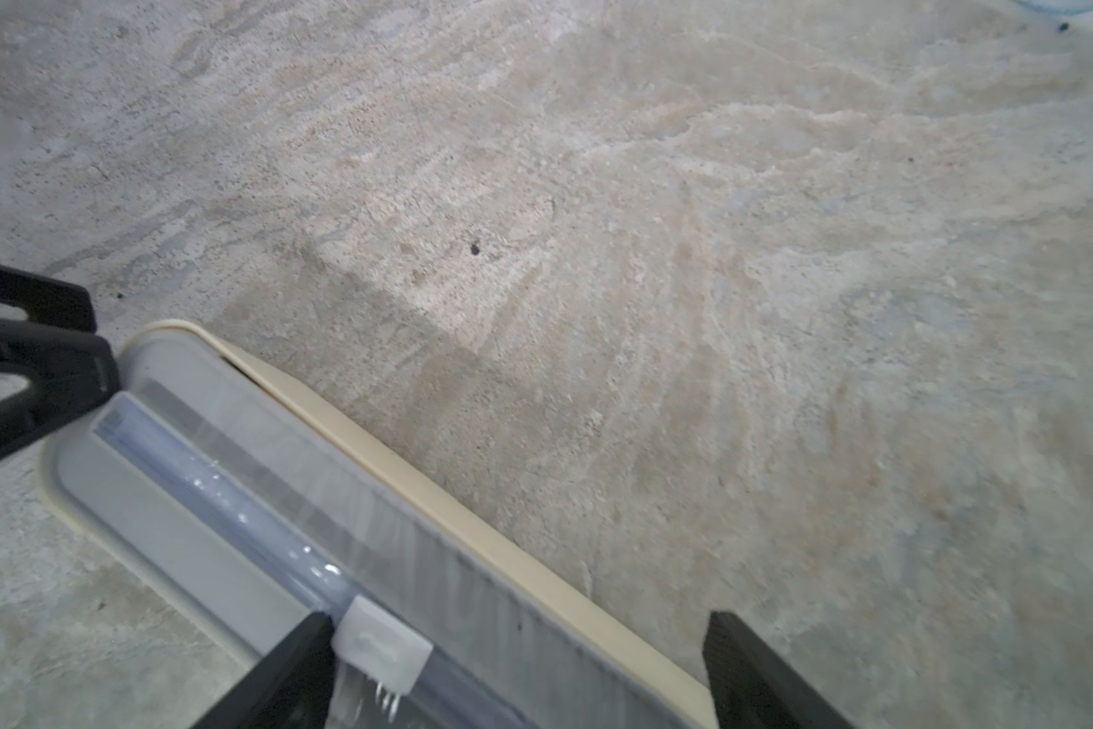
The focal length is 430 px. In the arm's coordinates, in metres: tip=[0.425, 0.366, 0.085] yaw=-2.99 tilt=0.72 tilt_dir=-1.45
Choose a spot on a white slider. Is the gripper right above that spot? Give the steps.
White slider: pixel (381, 646)
Going straight down, the gripper lands at: (532, 623)
Gap right in the image ≈ -0.035 m
Gap up in the image ≈ -0.004 m
Image right, in the arm's axes = (cos(yaw), sin(yaw)) = (cos(-2.99), sin(-2.99)) = (-0.989, -0.151)
Image up, in the arm's axes = (-sin(yaw), cos(yaw)) = (0.151, -0.989)
Move = gap right × image right + gap up × image up = -0.035 × (-0.989, -0.151) + (-0.004) × (0.151, -0.989) = (0.034, 0.009) m
New position = tip + move = (0.425, 0.366) + (0.034, 0.009) = (0.459, 0.375) m
Distance to move = √(0.034² + 0.009²) = 0.035 m
Lined up (within 0.02 m)? 0.035 ≥ 0.02, so no
